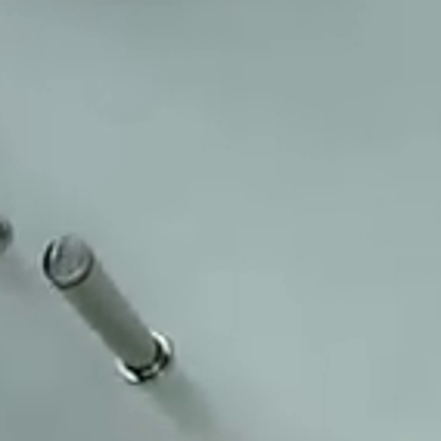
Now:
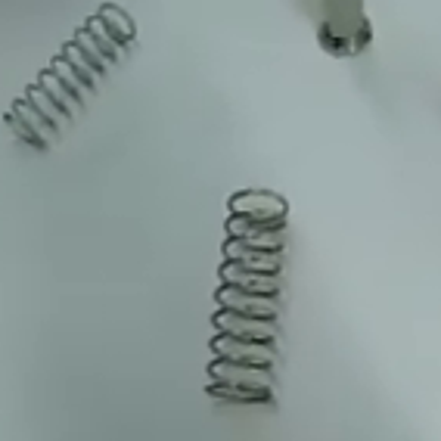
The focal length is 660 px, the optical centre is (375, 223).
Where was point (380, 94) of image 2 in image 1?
[19, 292]
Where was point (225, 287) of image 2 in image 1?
out of view
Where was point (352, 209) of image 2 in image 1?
[3, 407]
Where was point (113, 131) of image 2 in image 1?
out of view
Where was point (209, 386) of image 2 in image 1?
out of view
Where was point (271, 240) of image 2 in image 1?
out of view
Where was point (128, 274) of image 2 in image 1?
out of view
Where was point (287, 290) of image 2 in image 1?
out of view
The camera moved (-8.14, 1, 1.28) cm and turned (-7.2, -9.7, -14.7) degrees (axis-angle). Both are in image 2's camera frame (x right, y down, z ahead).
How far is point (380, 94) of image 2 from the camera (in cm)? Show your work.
Match in image 1: (19, 292)
Lens distortion: too large to triangulate
Depth by eye ≈ 19.2 cm
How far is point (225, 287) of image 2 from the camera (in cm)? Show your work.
Match in image 1: out of view, so can't triangulate
Depth by eye ≈ 16.5 cm
